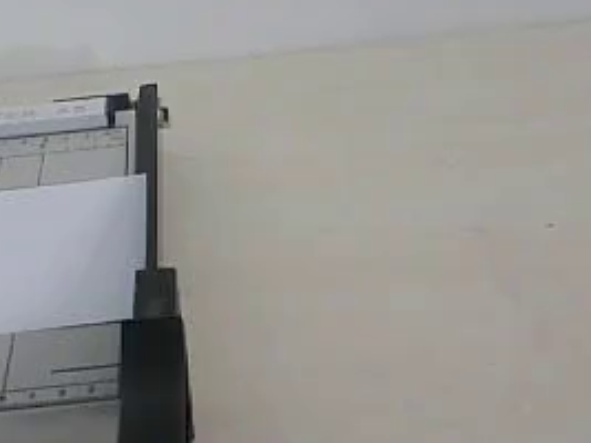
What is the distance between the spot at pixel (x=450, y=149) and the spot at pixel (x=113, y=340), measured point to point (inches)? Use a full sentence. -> The estimated distance from the spot at pixel (x=113, y=340) to the spot at pixel (x=450, y=149) is 9.6 in.
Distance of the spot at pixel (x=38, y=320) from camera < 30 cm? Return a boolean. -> false
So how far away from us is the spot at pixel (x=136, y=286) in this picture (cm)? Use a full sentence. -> The z-distance from the camera to the spot at pixel (x=136, y=286) is 39.3 cm.
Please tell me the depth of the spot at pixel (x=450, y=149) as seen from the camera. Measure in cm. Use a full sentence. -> The depth of the spot at pixel (x=450, y=149) is 56.4 cm.
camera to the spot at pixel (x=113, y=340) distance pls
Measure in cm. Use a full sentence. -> Looking through the camera, the spot at pixel (x=113, y=340) is about 38.2 cm away.
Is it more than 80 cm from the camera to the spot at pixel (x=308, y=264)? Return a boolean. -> false
